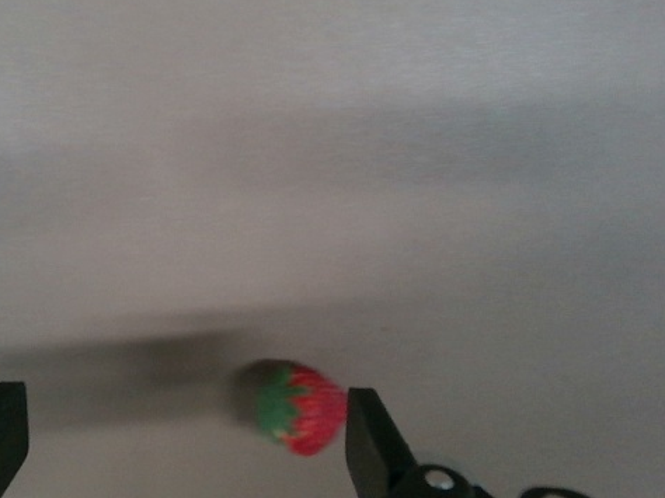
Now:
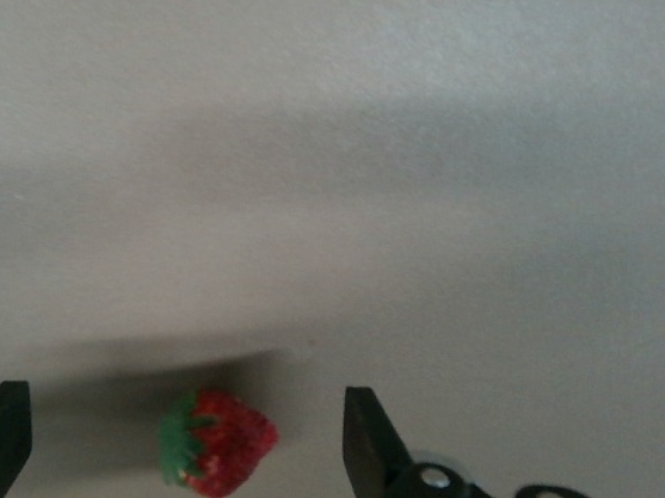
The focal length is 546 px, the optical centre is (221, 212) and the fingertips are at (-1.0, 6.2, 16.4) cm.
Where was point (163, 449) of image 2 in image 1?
[262, 410]
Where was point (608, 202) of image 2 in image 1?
[624, 200]
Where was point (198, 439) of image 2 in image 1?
[294, 405]
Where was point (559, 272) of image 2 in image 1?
[577, 263]
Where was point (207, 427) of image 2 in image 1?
[299, 395]
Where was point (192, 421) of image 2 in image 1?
[288, 390]
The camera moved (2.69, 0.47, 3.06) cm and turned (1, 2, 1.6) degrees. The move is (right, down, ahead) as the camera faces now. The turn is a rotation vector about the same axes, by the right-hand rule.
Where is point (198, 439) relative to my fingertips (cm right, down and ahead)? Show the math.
Match in image 1: (294, 405)
Lens distortion: small
Corrected for the turn = (294, 405) rotated by (-1, -2, -1.6) degrees = (281, 413)
Shift in x = 281 - 198 = 83 px
Pixels from centre = 281 - 221 = 60 px
Depth = (focal length * move right - pixels from centre * move ahead) / shift = (546 * 2.69 - 60 * 3.06) / 83 = (1468.74 - 183.6) / 83 = 1285.14 / 83 = 15.5 cm
Right of the camera = (x - centre x) * depth / focal length = (198 - 221) * 15.5 / 546 = -0.7 cm
Down from the camera = (y - centre y) * depth / focal length = (439 - 212) * 15.5 / 546 = 6.4 cm
Offset = (right, down, depth) - fingertips = (-0.7, 6.4, 15.5) - (-1.0, 6.2, 16.4) = (0.3, 0.2, -0.9) cm
Would closing now pinch that exact spot? yes
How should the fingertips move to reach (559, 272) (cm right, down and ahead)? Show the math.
Match in image 1: (577, 263)
Lens distortion: too large to triangulate
Depth ≈ 18.5 cm
Right of the camera ≈ 11.6 cm
Down from the camera ≈ 2.1 cm
Offset = (right, down, depth) - fingertips = (11.6, 2.1, 18.5) - (-1.0, 6.2, 16.4) = (12.6, -4.1, 2.1) cm
Would closing now pinch that exact spot? no
